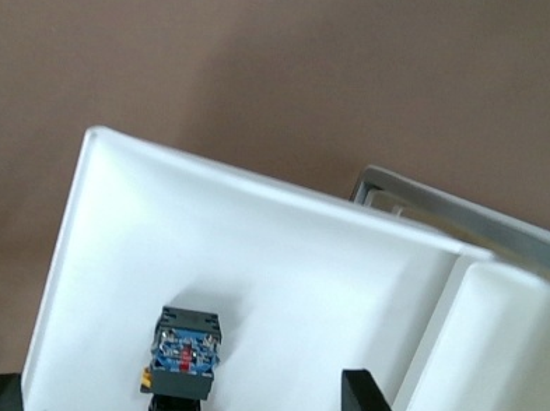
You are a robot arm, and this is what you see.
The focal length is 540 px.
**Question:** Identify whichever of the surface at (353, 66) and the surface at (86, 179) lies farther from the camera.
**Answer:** the surface at (353, 66)

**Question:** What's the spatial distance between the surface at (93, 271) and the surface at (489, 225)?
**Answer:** 8.2 inches

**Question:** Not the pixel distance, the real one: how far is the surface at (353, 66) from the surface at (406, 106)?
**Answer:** 2.2 inches

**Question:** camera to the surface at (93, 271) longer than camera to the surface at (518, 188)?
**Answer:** no

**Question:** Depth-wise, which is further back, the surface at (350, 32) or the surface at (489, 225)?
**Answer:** the surface at (350, 32)

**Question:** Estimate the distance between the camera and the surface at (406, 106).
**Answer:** 17.8 inches

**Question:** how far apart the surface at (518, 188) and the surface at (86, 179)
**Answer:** 14.5 inches

